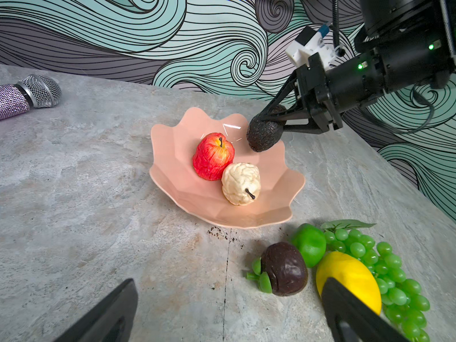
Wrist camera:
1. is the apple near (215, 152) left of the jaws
yep
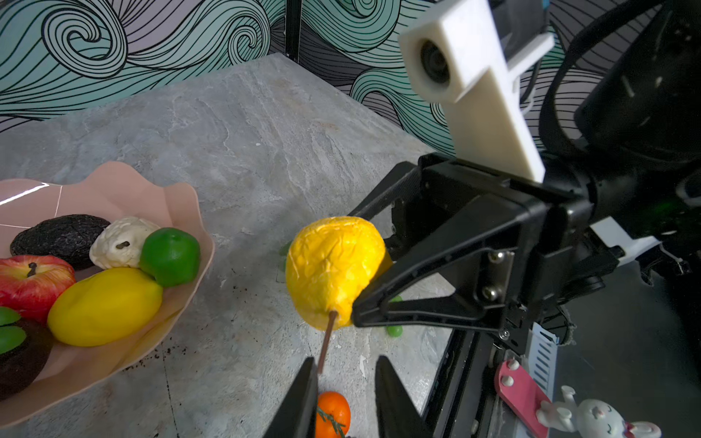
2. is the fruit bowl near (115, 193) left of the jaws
yep
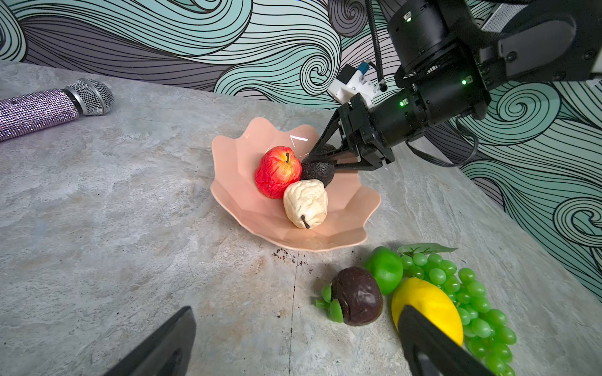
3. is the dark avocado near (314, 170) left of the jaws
nope
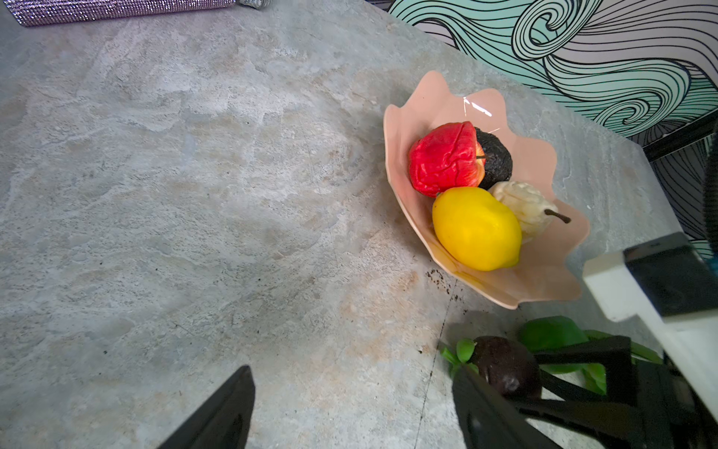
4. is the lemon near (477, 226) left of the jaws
nope
